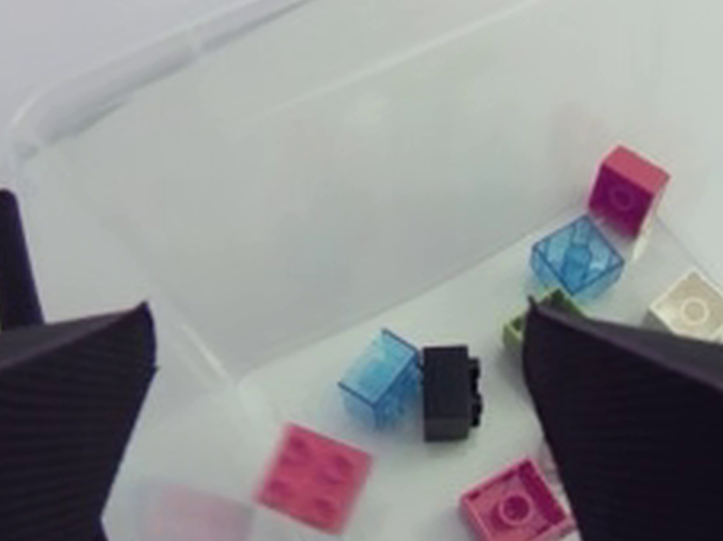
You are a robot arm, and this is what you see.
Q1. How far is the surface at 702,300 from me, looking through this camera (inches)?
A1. 11.8 in.

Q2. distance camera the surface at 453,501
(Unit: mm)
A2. 295 mm.

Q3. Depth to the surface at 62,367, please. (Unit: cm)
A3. 7.9 cm.

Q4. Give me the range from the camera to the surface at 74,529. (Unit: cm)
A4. 8.3 cm.

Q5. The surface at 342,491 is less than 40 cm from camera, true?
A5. Yep.

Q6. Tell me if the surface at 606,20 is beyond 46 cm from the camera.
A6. Nope.

